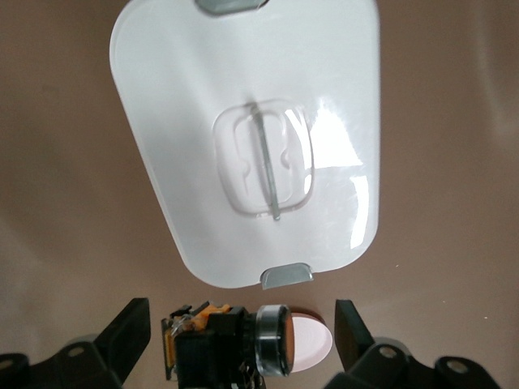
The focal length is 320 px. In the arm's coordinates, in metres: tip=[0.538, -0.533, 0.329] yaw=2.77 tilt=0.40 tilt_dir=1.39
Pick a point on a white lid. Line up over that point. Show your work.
White lid: at (195, 72)
Where the gripper would land: (237, 177)
Error right in the image ≈ -0.031 m
Error up in the image ≈ 0.103 m
Image right, in the arm's axes = (cos(yaw), sin(yaw)) = (cos(2.77), sin(2.77)) = (-0.932, 0.363)
Image up, in the arm's axes = (-sin(yaw), cos(yaw)) = (-0.363, -0.932)
Move = error right × image right + error up × image up = -0.031 × (-0.932, 0.363) + 0.103 × (-0.363, -0.932) = (-0.008, -0.107) m
Target = tip + move = (0.538, -0.533) + (-0.008, -0.107) = (0.530, -0.640) m
Length of the move = √((-0.008)² + (-0.107)²) = 0.107 m
Lined up before moving (within 0.02 m)? 0.107 ≥ 0.02, so no
